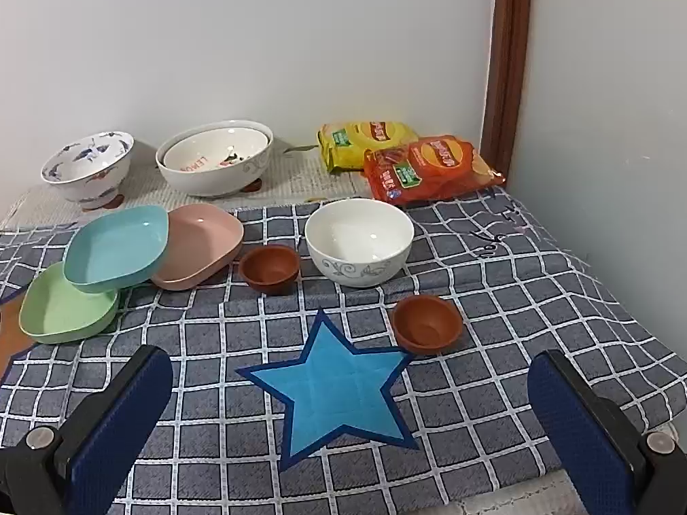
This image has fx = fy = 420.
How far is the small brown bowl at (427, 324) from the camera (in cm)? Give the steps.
Real size ≈ 6.8 cm
Opposite edges: (395, 334), (458, 313)
Size in the image = sqrt((458 - 395)^2 + (334 - 313)^2) = 66 px
Distance = focal length * real size / size in the image = 420 * 6.8 / 66 = 43.3 cm
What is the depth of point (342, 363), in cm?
39.4
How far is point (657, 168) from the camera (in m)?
0.444
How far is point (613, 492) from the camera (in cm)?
6.1
